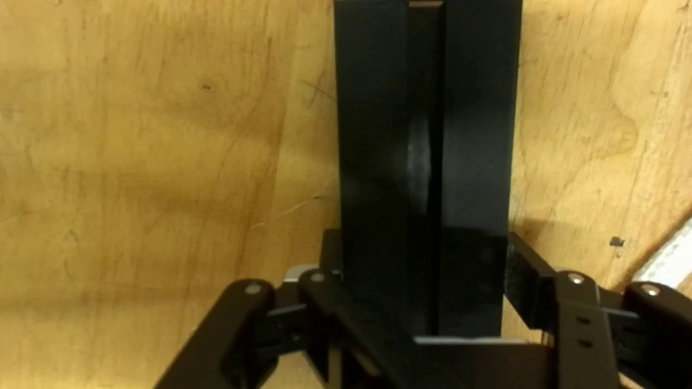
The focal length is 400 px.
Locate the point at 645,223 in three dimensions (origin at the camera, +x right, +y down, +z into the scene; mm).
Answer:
(130, 12, 174)

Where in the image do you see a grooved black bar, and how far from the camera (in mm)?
[386, 162], 139 mm

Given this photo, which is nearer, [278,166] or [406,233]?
[406,233]

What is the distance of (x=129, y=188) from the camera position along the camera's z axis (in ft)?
0.544

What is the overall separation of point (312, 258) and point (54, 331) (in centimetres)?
11.9

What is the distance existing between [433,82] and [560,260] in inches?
3.88

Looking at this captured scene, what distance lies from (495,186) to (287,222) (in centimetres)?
8.4

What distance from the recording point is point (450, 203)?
144mm

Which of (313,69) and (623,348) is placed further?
(313,69)

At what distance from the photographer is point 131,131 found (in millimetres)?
162

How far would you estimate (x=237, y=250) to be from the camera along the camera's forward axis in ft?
0.562

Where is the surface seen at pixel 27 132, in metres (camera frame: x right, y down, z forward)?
(-0.130, -0.026, 0.161)

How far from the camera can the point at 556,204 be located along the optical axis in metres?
0.171

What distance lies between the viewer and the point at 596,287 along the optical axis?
0.387 ft

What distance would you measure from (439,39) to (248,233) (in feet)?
0.354

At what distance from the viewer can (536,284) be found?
131 millimetres

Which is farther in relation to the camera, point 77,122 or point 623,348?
point 77,122

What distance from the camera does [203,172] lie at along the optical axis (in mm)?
165
